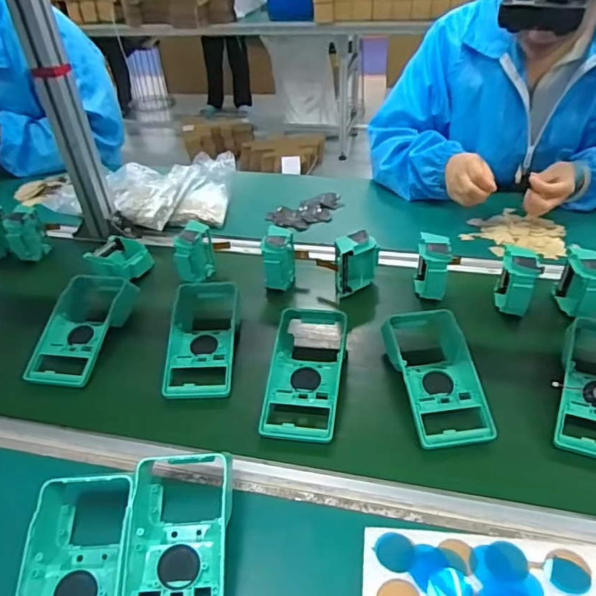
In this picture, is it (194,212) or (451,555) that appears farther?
(194,212)

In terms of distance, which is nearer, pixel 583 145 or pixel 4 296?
pixel 4 296

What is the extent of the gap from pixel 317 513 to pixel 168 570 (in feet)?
0.464

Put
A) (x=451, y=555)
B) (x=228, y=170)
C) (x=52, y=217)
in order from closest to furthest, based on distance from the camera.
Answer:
(x=451, y=555), (x=52, y=217), (x=228, y=170)

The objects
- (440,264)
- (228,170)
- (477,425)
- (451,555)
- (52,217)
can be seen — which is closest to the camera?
(451,555)

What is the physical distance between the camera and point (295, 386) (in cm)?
57.4

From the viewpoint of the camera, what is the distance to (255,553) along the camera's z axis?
1.373 feet

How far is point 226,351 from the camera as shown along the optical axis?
63.1cm

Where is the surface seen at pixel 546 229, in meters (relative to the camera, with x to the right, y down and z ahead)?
(0.425, -0.109, 0.882)

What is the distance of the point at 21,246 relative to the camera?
881 mm

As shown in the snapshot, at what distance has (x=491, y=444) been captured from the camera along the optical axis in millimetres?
523

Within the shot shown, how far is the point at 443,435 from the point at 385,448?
0.204 feet

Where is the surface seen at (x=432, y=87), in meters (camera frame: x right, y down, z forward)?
(0.261, -0.394, 1.044)

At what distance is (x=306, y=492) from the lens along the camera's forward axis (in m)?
0.466

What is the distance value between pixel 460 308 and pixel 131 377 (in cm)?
48.7

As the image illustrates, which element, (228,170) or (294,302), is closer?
(294,302)

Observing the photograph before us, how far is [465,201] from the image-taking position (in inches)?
34.79

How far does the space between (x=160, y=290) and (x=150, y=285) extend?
0.020 metres

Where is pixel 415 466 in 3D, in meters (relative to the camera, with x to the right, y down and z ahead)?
(0.122, 0.179, 0.503)

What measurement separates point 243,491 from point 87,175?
2.107ft

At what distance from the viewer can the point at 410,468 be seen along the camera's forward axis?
0.501 metres

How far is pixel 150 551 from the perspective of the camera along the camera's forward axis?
1.306ft

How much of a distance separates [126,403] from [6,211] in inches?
17.11
